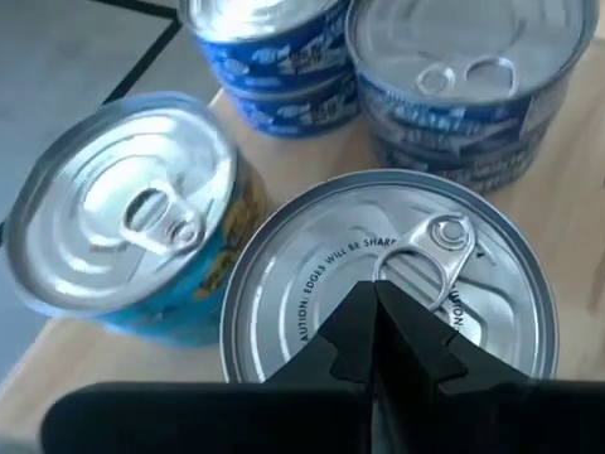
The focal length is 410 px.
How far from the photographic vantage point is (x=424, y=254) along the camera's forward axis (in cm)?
10.1

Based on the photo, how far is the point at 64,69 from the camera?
1.698 metres

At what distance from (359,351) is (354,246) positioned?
4.4 centimetres

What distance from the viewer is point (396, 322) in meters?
0.078

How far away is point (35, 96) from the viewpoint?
1.675m

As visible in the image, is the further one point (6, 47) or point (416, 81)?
point (6, 47)

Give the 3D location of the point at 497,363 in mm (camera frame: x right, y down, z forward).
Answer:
(30, 21, 60)

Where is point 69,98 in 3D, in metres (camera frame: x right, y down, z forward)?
(-0.870, -0.482, 1.618)

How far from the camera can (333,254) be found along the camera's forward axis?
0.108 meters

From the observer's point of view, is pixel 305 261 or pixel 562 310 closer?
pixel 305 261

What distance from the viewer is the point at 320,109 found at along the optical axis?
21.4 centimetres

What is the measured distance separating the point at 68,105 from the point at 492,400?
1.861 meters

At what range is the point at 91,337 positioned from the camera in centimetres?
19.1

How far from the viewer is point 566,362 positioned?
0.561 ft

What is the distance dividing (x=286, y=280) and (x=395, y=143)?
0.100 meters

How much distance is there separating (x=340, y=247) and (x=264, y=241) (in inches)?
0.85

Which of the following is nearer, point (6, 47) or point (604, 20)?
point (604, 20)
